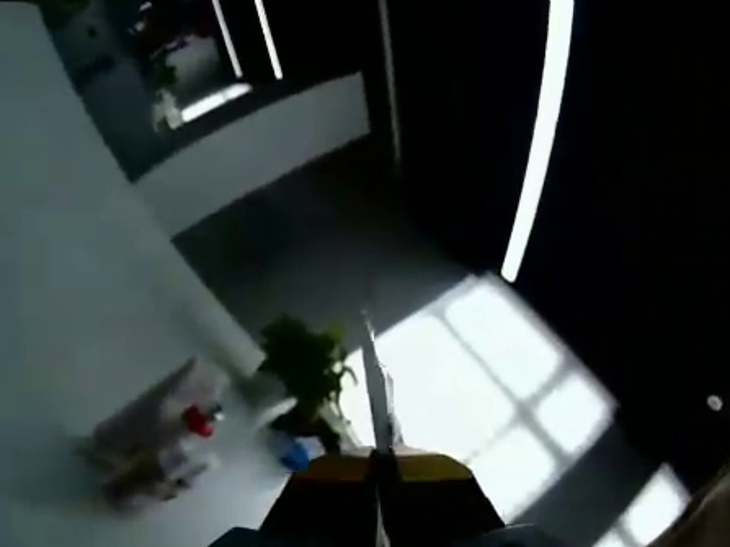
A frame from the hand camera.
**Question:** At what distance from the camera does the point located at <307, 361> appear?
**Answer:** 109 cm

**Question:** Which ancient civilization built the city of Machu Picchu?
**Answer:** Machu Picchu was built by the Inca civilization in the 15th century.

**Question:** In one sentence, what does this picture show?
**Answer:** A blurry, tilted view from a gripper shows a white surface with a green plant and a pale object with a red spot on it, beside a dark area with bright window light falling on the floor.

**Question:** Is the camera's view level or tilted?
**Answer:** The view is strongly tilted.

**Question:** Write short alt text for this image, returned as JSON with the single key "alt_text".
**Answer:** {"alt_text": "Tilted, blurry gripper view of a plant on a white surface in a dim room with patches of sunlight"}

